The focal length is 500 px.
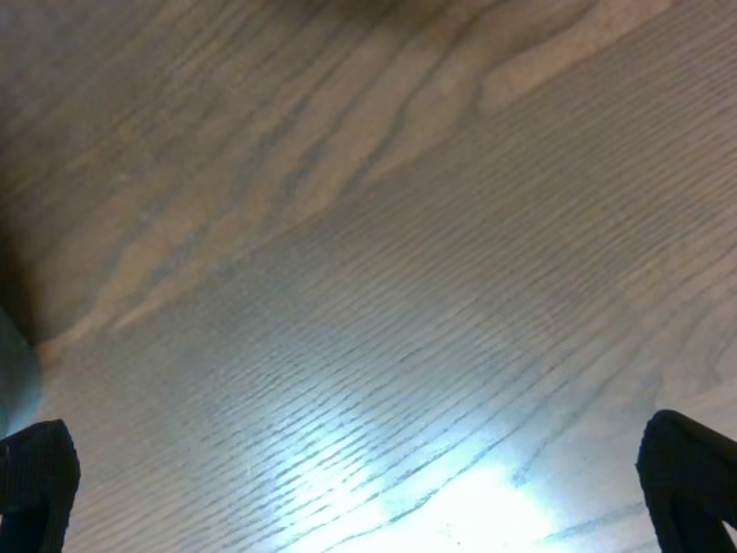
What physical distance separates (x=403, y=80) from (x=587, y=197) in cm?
10.7

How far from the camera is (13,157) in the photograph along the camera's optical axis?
0.255 m

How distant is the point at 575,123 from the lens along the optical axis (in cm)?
24.1

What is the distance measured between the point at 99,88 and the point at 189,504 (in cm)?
22.6

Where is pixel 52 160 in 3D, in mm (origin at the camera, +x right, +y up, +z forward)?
(-162, 60, 254)

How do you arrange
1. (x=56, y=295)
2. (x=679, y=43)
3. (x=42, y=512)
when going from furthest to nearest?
(x=56, y=295) → (x=679, y=43) → (x=42, y=512)

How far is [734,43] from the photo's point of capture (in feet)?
0.763

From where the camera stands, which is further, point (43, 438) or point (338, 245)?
point (338, 245)

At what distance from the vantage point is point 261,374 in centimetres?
26.4

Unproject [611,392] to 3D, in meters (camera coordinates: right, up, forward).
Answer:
(0.127, -0.060, 0.258)

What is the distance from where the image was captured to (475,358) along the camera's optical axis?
0.848ft

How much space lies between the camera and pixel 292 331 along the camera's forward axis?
0.261 m

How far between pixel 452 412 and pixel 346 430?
57mm

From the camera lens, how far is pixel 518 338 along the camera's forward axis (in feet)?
0.841

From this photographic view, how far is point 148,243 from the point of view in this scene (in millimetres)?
258

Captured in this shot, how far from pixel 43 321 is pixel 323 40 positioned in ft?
0.680

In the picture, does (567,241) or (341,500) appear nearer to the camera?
(567,241)

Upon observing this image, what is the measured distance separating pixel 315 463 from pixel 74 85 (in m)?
0.231

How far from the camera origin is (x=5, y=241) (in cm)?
26.1

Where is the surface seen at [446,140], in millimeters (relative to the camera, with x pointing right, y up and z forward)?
(38, 67, 244)

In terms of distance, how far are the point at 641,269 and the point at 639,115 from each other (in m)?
0.075

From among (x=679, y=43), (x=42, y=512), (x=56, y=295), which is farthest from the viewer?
(x=56, y=295)

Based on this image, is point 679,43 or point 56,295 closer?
point 679,43
